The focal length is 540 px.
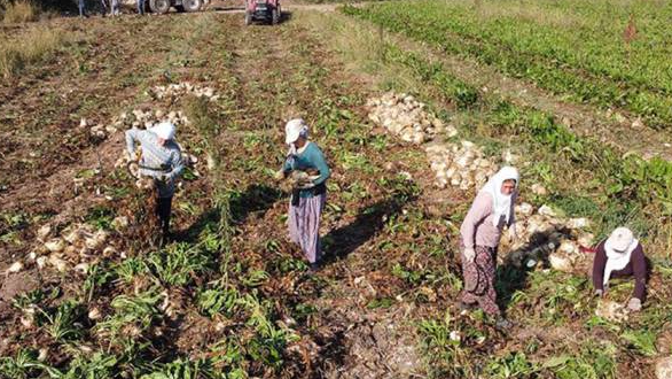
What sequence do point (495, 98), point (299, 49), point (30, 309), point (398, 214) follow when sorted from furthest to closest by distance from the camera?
point (299, 49)
point (495, 98)
point (398, 214)
point (30, 309)

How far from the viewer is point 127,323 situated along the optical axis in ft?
14.6

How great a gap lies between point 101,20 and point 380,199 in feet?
71.6

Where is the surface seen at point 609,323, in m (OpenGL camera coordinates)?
(2.32, -1.14, -4.71)

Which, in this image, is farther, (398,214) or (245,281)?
(398,214)

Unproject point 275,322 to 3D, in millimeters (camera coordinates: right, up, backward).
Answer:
(-514, -1126, -4603)

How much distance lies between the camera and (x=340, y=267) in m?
5.66

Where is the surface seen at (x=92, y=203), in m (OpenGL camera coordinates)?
(-3.00, -0.18, -6.56)

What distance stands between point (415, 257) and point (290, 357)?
1.97 metres

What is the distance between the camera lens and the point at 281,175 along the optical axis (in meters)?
5.11

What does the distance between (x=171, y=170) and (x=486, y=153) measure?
4568mm

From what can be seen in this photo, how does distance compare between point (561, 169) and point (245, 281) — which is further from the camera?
point (561, 169)

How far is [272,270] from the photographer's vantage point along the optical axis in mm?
5385

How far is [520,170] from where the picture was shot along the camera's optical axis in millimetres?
7510

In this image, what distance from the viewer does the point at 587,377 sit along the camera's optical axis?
4.12 metres

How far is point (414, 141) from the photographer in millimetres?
8705

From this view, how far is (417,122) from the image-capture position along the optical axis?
9073 mm

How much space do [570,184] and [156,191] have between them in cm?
511

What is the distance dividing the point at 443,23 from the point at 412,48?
512 centimetres

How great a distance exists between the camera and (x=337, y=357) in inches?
173

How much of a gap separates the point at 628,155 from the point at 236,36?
49.4 feet

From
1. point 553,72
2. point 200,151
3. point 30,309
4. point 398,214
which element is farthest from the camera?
point 553,72

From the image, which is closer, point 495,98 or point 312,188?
point 312,188
